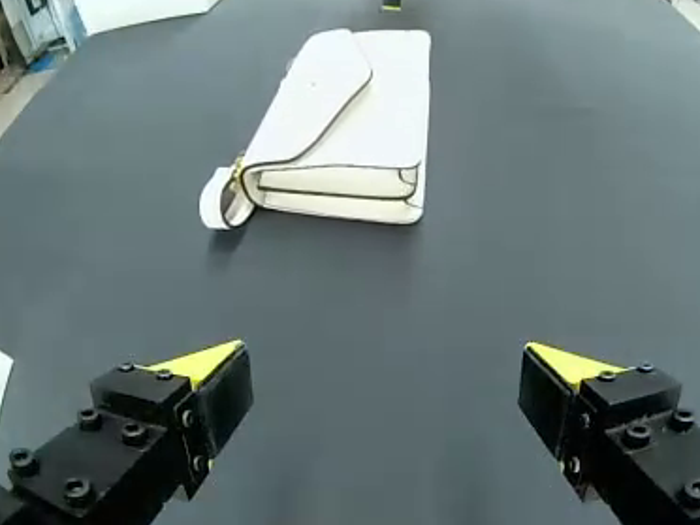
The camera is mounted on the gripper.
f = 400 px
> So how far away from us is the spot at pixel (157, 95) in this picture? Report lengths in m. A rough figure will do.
0.43 m.
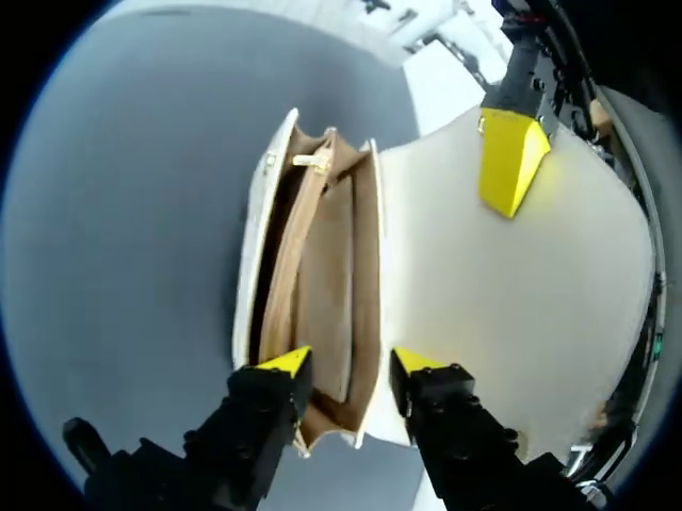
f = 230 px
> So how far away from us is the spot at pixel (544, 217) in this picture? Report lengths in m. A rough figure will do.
0.06 m.
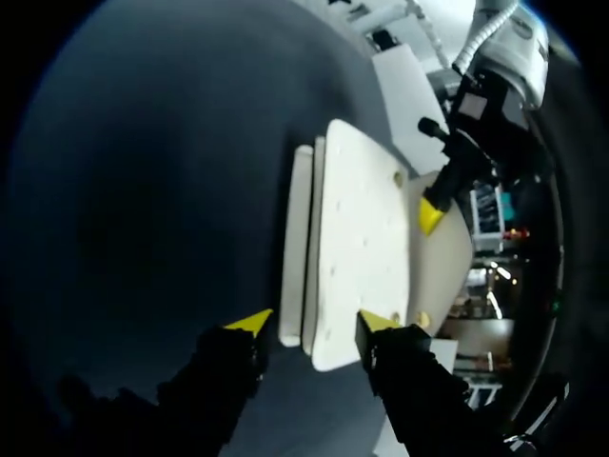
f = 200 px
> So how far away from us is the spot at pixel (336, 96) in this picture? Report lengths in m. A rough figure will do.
0.26 m.
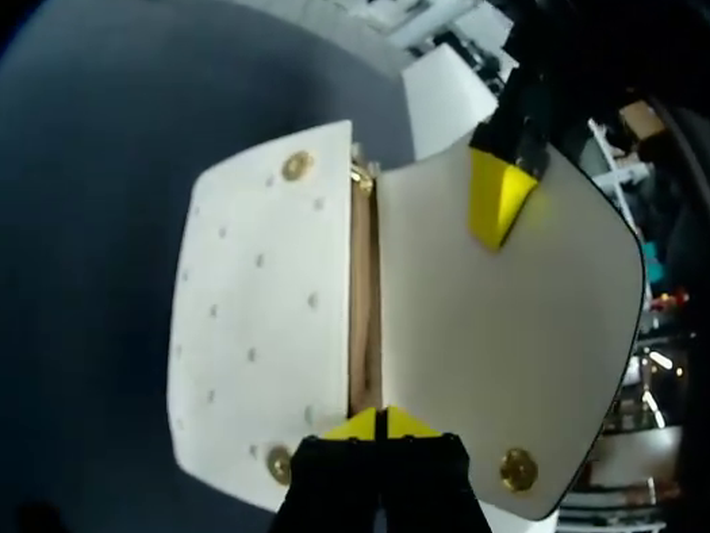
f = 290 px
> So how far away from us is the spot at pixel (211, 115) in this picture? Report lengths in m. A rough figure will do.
0.26 m.
